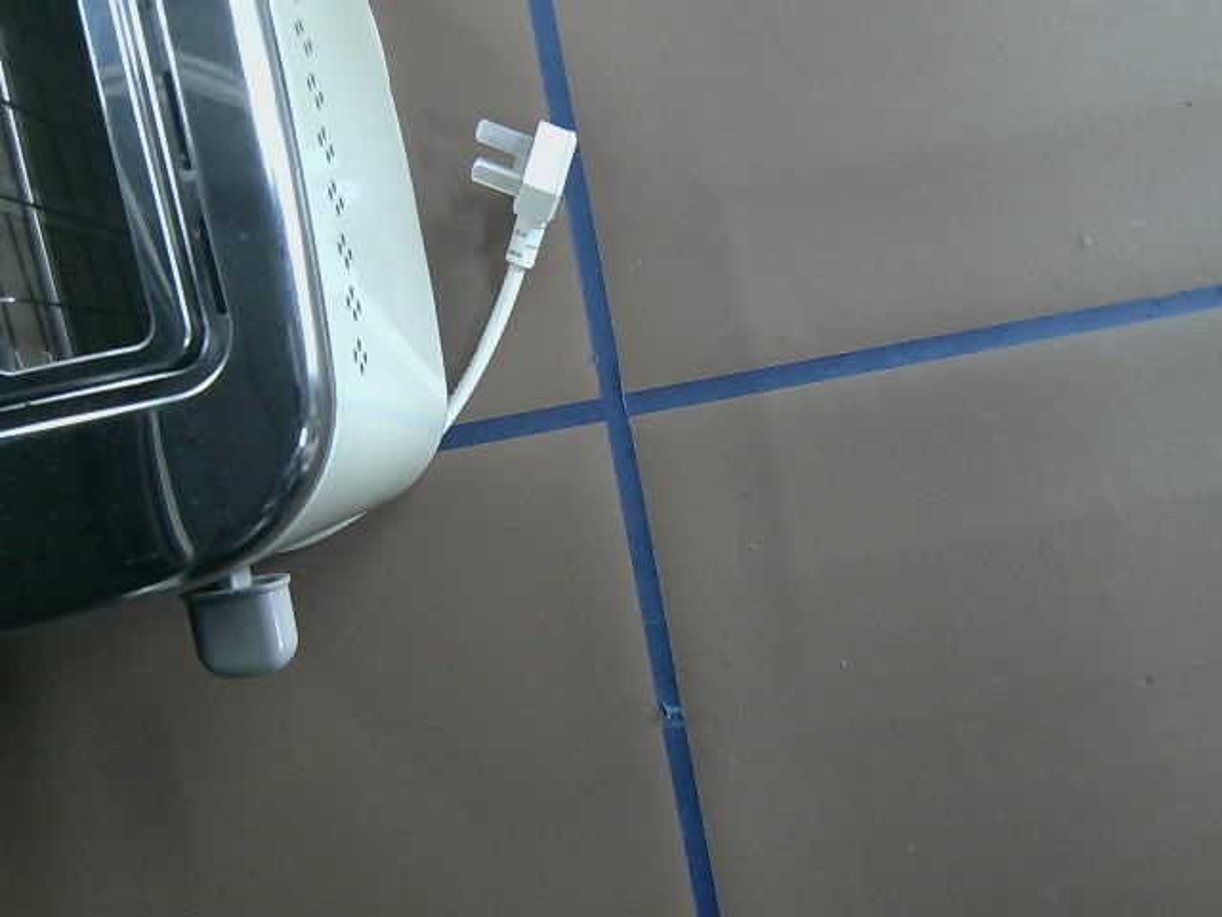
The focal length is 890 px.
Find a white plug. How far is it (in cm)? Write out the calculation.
Pixel: (537, 176)
Opposite edges: (473, 178), (558, 201)
Apparent span = sqrt((558 - 473)^2 + (201 - 178)^2) = 88 px
Actual span: about 3.4 cm
Depth = focal length * actual span / apparent span = 890 * 3.4 / 88 = 34.4 cm
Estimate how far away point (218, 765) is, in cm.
37.7
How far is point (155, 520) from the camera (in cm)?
19.0
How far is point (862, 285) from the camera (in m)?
0.37
